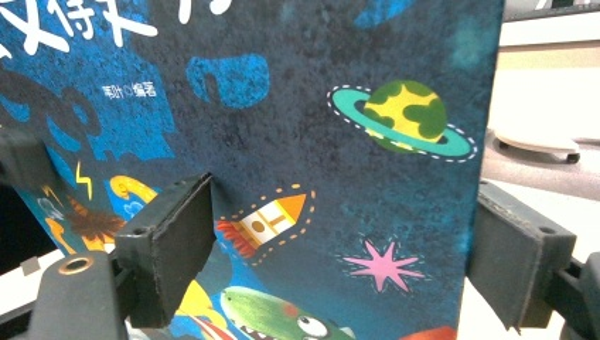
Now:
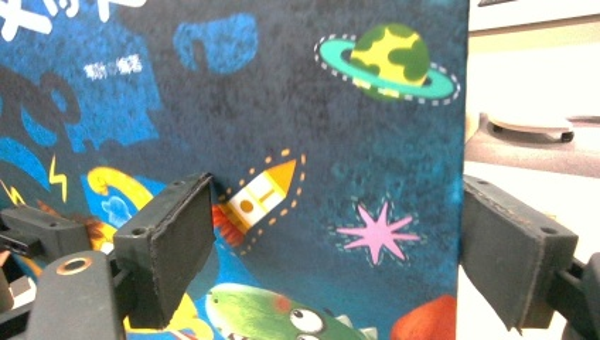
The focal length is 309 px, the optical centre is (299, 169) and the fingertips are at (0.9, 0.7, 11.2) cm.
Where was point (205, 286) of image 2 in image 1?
[220, 286]
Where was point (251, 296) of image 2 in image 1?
[261, 300]
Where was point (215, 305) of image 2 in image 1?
[229, 302]
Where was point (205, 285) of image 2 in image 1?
[220, 285]
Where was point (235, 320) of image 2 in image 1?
[247, 316]
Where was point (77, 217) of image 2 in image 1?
[102, 214]
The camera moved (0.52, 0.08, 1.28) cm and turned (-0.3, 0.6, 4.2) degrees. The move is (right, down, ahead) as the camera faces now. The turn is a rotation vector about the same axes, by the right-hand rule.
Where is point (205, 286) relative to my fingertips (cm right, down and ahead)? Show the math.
In image 1: (220, 286)
Lens distortion: small
Without the rotation = (220, 286) rotated by (0.3, -0.6, -4.2) degrees = (225, 290)
Parallax in x = 225 - 205 = 20 px
Pixels from centre = 225 - 299 = -74 px
Depth = (focal length · move right - pixels from centre · move ahead) / parallax = (309 · 0.52 - (-74) · 1.28) / 20 = (160.68 - (-94.72)) / 20 = 255.4 / 20 = 12.8 cm
Right of the camera = (x - centre x) · depth / focal length = (205 - 299) · 12.8 / 309 = -3.9 cm
Down from the camera = (y - centre y) · depth / focal length = (286 - 169) · 12.8 / 309 = 4.8 cm
From the fingertips = (right, down, depth) - fingertips = (-3.9, 4.8, 12.8) - (0.9, 0.7, 11.2) = (-4.8, 4.1, 1.6) cm
Between the fingers? no
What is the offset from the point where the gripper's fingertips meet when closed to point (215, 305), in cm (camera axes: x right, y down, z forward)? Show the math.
In image 1: (229, 302)
Lens distortion: small
Without the rotation = (229, 302) rotated by (0.3, -0.6, -4.2) degrees = (236, 305)
Parallax in x = 236 - 215 = 21 px
Pixels from centre = 236 - 299 = -63 px
Depth = (focal length · move right - pixels from centre · move ahead) / parallax = (309 · 0.52 - (-63) · 1.28) / 21 = (160.68 - (-80.64)) / 21 = 241.32 / 21 = 11.5 cm
Right of the camera = (x - centre x) · depth / focal length = (215 - 299) · 11.5 / 309 = -3.1 cm
Down from the camera = (y - centre y) · depth / focal length = (305 - 169) · 11.5 / 309 = 5.1 cm
From the fingertips = (right, down, depth) - fingertips = (-3.1, 5.1, 11.5) - (0.9, 0.7, 11.2) = (-4.0, 4.4, 0.3) cm
Between the fingers? no
